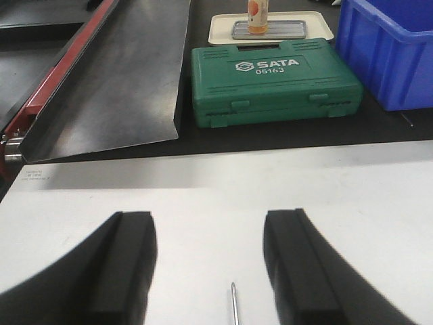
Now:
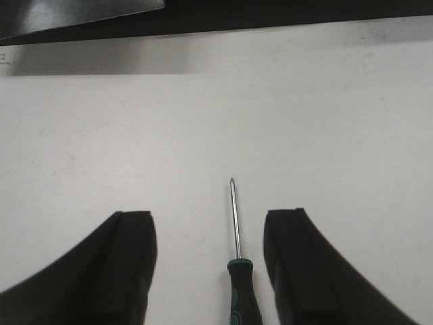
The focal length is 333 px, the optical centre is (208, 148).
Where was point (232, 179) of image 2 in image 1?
[233, 283]
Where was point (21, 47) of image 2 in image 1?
[56, 165]
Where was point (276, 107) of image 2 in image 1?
hidden
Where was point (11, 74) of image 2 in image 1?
[46, 187]
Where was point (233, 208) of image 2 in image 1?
[233, 312]
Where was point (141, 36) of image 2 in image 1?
[156, 156]
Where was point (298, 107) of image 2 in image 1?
hidden
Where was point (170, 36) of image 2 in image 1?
[180, 157]
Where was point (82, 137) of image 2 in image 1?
hidden
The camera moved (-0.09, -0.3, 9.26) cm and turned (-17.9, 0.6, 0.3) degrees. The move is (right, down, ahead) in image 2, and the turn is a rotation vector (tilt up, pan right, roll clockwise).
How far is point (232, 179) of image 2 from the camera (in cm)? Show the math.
Match in image 1: (233, 283)
Lens distortion: small
With the camera's turn undone = (233, 283) rotated by (17.9, -0.6, -0.3) degrees = (228, 172)
Shift in y = 172 - 179 = -7 px, too small to triangulate
Estimated depth ≈ 41.9 cm
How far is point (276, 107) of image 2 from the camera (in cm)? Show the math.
Match in image 1: hidden, so can't triangulate
Estimated depth ≈ 48.7 cm
